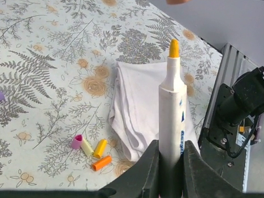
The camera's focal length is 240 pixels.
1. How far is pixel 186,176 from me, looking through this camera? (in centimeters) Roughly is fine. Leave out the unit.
9
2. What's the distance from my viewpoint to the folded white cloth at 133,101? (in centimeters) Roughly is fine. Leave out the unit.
46
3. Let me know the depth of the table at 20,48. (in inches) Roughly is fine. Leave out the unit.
18
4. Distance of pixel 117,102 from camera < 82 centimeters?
yes
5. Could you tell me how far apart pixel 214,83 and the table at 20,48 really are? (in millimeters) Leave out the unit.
443
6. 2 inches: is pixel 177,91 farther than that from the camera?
yes
